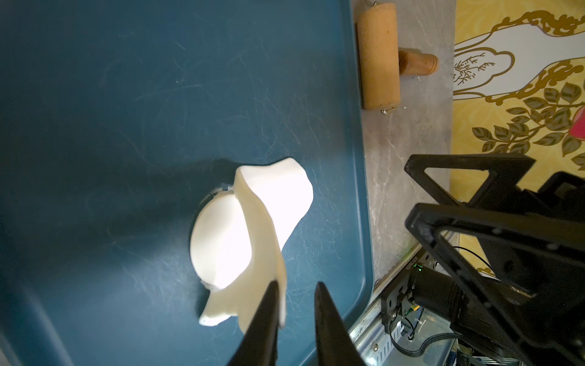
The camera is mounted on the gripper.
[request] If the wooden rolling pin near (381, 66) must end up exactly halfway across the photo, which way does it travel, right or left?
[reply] left
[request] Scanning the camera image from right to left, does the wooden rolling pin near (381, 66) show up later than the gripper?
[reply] no
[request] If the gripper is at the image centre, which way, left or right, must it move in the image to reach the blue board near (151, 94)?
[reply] left
